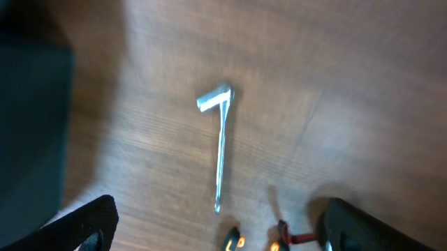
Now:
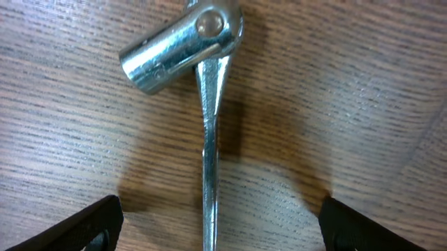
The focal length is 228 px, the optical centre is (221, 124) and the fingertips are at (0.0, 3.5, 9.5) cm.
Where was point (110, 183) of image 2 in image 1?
[178, 150]
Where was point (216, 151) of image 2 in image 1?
[224, 134]
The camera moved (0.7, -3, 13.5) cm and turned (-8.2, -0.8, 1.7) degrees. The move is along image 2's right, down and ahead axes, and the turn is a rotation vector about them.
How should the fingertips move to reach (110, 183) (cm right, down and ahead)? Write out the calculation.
Match in image 1: (178, 150)
Lens distortion: small
Without the rotation = (178, 150) rotated by (8.2, 0.8, -1.7) degrees = (182, 118)
Disparity in x = 182 - 110 = 72 px
Pixels from centre = 182 - 221 = -39 px
Depth = (focal length · move right - pixels from centre · move ahead) / disparity = (228 · 0.7 - (-39) · 13.5) / 72 = (159.6 - (-526.5)) / 72 = 686.1 / 72 = 9.5 cm
Right of the camera = (x - centre x) · depth / focal length = (110 - 221) · 9.5 / 228 = -4.6 cm
Down from the camera = (y - centre y) · depth / focal length = (183 - 124) · 9.5 / 228 = 2.5 cm
Offset = (right, down, depth) - fingertips = (-4.6, 2.5, 9.5) - (0.0, 3.5, 9.5) = (-4.6, -1.0, 0.0) cm
Would the fingertips close on that exact spot? maybe
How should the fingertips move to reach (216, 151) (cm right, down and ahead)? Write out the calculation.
Match in image 1: (224, 134)
Lens distortion: small
Without the rotation = (224, 134) rotated by (8.2, 0.8, -1.7) degrees = (227, 101)
Disparity in y = 101 - 151 = -50 px
Pixels from centre = 101 - 124 = -23 px
Depth = (focal length · move down - pixels from centre · move ahead) / disparity = (228 · (-3) - (-23) · 13.5) / (-50) = (-684 - (-310.5)) / (-50) = -373.5 / (-50) = 7.5 cm
Right of the camera = (x - centre x) · depth / focal length = (216 - 221) · 7.5 / 228 = -0.2 cm
Down from the camera = (y - centre y) · depth / focal length = (151 - 124) · 7.5 / 228 = 0.9 cm
Offset = (right, down, depth) - fingertips = (-0.2, 0.9, 7.5) - (0.0, 3.5, 9.5) = (-0.2, -2.6, -2.0) cm
Would the fingertips close on that exact spot? no
